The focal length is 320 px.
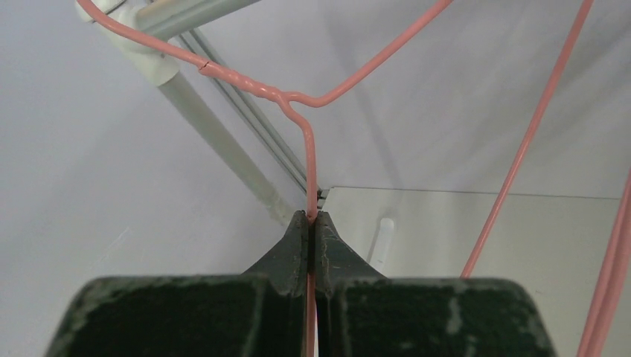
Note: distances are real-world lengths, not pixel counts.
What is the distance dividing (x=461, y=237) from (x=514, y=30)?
35.8 centimetres

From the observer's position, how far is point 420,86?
1.585 feet

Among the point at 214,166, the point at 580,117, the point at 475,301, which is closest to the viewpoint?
the point at 475,301

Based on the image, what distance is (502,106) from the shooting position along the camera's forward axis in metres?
0.45

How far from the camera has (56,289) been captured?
429 millimetres

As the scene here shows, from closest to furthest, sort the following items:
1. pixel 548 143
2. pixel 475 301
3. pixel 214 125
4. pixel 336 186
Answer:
pixel 475 301 → pixel 214 125 → pixel 548 143 → pixel 336 186

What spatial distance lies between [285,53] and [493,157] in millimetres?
393

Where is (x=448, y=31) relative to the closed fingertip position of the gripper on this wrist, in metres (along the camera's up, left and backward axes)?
(0.204, -0.167, -0.251)

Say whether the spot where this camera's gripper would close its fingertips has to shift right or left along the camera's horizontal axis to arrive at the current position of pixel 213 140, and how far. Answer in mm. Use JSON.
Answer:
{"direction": "left", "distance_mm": 85}

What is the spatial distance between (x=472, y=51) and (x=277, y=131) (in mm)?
435

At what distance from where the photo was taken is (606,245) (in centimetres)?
47.6

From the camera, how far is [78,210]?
1.466ft

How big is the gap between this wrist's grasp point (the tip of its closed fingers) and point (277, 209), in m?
0.20

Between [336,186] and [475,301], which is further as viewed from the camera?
[336,186]

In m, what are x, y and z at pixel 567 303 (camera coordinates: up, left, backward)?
(-0.178, -0.360, -0.456)

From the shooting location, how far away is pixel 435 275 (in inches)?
22.42

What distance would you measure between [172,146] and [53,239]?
0.22 meters

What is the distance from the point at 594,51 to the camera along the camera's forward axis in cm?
35.4

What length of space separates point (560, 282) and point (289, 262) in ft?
1.82

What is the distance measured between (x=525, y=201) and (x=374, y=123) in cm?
30.7

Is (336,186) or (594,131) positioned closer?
(594,131)

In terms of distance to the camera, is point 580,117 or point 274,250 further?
point 580,117

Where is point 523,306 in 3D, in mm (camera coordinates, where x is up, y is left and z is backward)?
(-13, -21, -33)

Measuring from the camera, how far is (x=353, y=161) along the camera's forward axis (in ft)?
2.31

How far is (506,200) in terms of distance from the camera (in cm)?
59.1

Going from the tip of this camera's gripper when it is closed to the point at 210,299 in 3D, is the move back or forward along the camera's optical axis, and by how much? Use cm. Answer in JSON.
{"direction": "back", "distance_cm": 11.6}

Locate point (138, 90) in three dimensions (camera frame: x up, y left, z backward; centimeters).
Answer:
(14.2, 28.6, -50.7)
